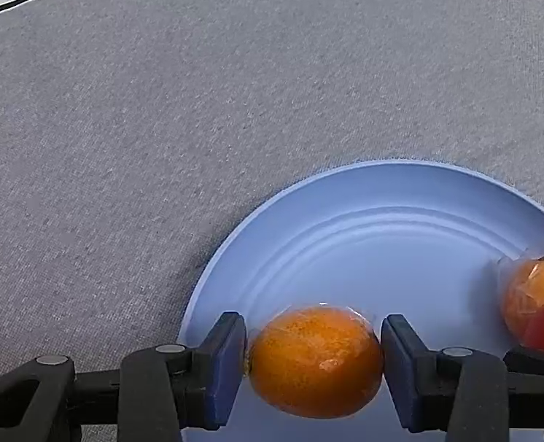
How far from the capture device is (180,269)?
0.763 ft

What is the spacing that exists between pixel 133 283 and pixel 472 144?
18.6 cm

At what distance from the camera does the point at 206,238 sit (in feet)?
0.788

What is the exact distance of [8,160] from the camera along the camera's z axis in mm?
248

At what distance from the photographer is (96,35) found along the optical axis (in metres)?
0.289

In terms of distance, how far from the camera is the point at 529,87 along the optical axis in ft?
0.991

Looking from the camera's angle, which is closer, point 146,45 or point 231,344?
point 231,344

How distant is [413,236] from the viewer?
0.241 m

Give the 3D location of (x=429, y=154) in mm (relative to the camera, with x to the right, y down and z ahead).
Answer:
(81, -34, 270)

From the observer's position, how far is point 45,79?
0.893ft

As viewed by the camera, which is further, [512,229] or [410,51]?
[410,51]

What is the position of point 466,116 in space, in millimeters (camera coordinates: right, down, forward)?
(108, -58, 285)

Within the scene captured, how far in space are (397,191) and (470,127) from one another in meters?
0.078

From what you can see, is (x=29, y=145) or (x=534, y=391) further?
(x=29, y=145)

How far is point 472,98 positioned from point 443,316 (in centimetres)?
13.6

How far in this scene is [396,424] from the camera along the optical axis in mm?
203

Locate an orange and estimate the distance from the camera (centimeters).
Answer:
(315, 373), 13.5 centimeters

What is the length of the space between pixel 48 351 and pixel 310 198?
129 millimetres
